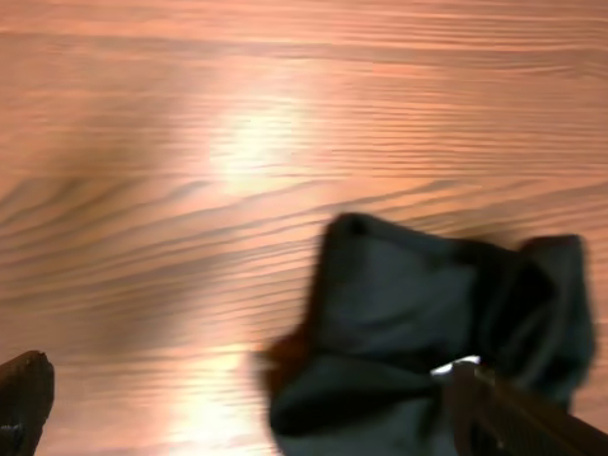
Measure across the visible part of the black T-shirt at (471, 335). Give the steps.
True size ≈ 20.9 cm
Endpoints: (290, 335), (595, 335)
Size in the image = 595 - 290 = 305 px
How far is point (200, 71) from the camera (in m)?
0.271
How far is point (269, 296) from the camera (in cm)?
30.1
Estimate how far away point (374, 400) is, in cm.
29.6
